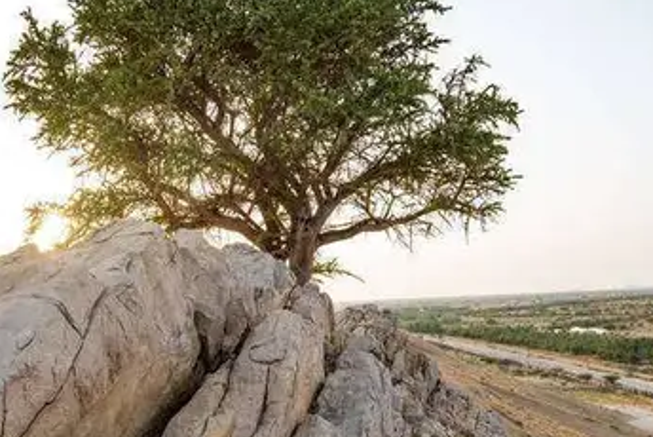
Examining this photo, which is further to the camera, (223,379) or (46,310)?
(223,379)

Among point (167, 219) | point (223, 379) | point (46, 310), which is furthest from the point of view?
point (167, 219)

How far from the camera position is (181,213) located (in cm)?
1918

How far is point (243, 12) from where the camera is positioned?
16.4m

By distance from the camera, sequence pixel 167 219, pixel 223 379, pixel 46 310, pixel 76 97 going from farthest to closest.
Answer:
pixel 167 219 → pixel 76 97 → pixel 223 379 → pixel 46 310

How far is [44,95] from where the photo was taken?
55.1ft

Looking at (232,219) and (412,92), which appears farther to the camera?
(232,219)

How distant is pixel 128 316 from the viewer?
8.12 meters

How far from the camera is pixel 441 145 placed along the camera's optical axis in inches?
702

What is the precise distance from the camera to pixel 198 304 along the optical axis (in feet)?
35.1

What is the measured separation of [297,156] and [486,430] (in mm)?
8776

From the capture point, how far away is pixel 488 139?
1749 centimetres

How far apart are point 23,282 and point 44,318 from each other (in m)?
1.53

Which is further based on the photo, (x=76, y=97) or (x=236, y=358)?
(x=76, y=97)

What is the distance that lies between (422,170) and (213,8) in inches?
284

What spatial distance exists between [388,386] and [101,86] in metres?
10.3

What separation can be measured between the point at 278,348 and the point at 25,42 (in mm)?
11765

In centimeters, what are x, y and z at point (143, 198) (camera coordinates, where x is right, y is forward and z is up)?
(-561, 1838, 61)

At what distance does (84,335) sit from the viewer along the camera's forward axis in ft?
24.2

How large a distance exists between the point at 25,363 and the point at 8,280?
8.25 feet

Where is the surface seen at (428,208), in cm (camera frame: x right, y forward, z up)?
(281, 1924, 29)

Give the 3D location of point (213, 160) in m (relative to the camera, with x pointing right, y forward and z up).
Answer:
(-3.17, 16.82, 1.56)

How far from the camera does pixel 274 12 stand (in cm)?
1611
